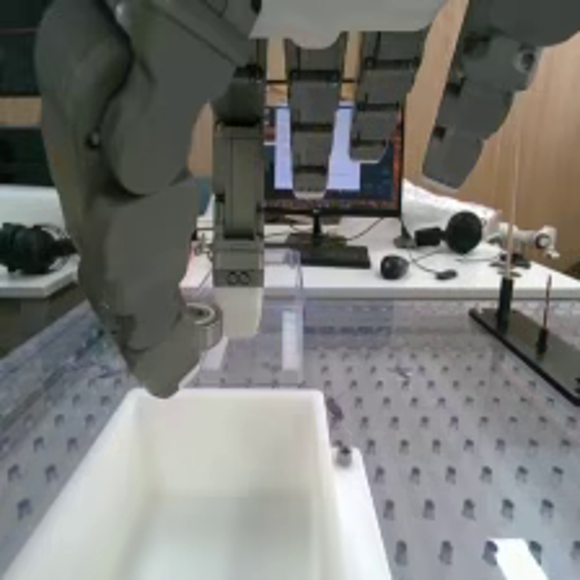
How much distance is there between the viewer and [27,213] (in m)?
0.991

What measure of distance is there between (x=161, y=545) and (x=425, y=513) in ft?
0.486

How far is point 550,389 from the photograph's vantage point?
0.324 meters

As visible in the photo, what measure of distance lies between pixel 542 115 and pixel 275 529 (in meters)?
3.235

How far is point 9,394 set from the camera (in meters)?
0.303

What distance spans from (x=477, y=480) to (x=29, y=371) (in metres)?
0.389

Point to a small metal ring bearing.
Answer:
(208, 324)

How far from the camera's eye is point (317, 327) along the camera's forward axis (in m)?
0.440

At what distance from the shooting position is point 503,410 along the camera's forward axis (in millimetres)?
297

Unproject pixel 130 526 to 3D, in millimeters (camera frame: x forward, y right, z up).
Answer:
(181, -84, -92)

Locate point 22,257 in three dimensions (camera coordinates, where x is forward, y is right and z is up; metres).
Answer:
(0.832, -0.643, 0.055)

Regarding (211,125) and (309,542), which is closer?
(309,542)

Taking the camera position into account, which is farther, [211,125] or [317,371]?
[211,125]

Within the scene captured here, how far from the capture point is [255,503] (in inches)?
8.08

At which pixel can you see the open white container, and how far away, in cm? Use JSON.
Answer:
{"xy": [239, 498], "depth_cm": 20.8}

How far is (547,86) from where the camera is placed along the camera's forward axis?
257.7 centimetres

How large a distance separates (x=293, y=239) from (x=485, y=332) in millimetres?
787

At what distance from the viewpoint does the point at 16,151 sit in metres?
1.079

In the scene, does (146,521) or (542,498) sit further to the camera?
(542,498)
